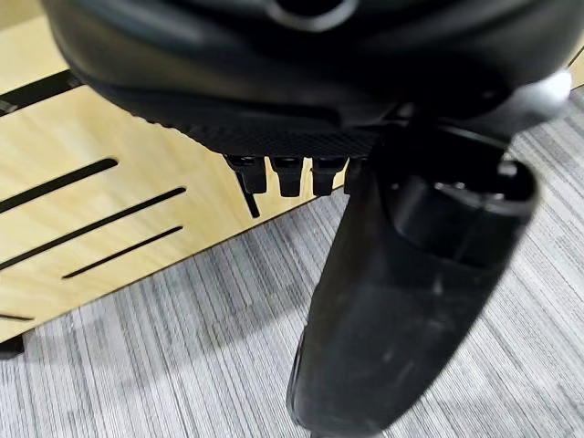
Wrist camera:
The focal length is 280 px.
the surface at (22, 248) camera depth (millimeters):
354
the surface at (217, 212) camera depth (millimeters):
494
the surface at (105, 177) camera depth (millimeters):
319
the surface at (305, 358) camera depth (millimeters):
73
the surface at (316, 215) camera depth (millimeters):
697
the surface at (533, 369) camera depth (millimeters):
549
